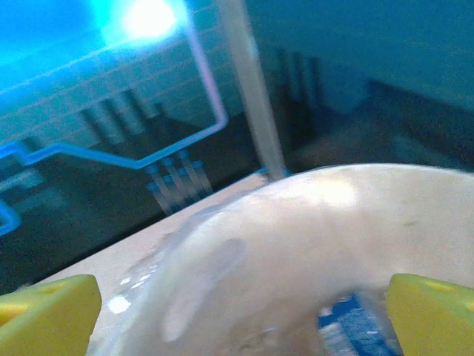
Prompt: how much distance between gripper fingers and the bin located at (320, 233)
Measure in inches. Leave out the unit.
Response: 6.6

